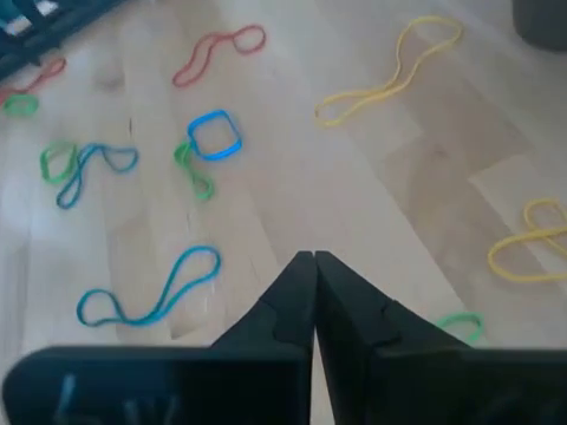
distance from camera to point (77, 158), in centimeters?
42.7cm
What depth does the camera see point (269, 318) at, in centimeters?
6.8cm
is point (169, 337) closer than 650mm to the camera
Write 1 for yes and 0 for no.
1
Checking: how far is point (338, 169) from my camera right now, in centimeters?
29.7cm
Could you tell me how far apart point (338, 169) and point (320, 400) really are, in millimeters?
162mm
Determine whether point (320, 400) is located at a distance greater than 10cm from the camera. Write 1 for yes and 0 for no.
1
